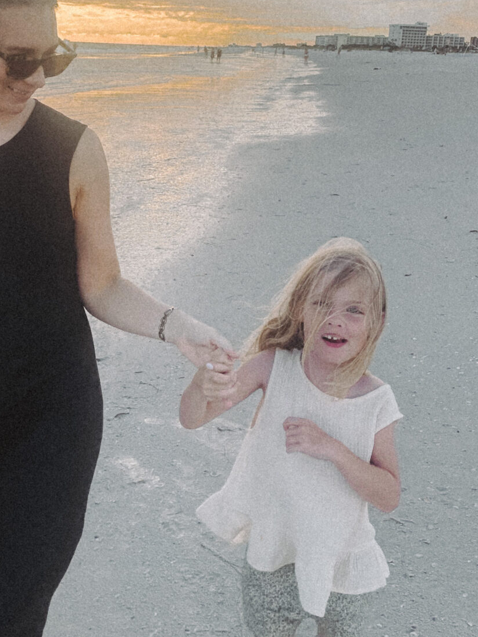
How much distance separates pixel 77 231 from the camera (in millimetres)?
2066

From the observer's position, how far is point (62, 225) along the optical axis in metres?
2.00

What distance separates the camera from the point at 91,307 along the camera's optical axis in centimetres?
218

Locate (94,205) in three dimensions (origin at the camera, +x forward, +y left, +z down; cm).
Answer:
(204, 39, -31)

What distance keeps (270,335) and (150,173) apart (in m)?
9.28

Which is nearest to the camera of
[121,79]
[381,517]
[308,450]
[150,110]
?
[308,450]

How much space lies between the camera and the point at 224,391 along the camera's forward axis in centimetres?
194

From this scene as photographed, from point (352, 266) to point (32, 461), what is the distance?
3.17 feet

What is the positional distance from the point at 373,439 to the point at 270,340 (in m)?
0.38

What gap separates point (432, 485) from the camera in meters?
3.72

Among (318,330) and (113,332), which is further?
(113,332)

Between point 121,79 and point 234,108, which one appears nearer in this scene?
point 234,108

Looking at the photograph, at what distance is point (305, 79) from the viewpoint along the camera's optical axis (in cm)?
4113

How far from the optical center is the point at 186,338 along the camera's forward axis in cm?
206

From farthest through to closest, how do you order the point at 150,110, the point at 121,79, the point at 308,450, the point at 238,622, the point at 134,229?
the point at 121,79 → the point at 150,110 → the point at 134,229 → the point at 238,622 → the point at 308,450

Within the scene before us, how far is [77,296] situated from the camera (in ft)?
6.93

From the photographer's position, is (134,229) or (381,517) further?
(134,229)

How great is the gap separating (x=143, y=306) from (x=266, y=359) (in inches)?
14.8

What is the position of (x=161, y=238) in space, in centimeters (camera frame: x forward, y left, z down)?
(750, 76, -80)

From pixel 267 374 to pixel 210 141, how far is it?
42.9ft

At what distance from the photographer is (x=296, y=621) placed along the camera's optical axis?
2210 mm

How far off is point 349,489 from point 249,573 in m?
0.39

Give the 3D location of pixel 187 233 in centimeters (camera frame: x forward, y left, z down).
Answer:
(766, 52, -86)
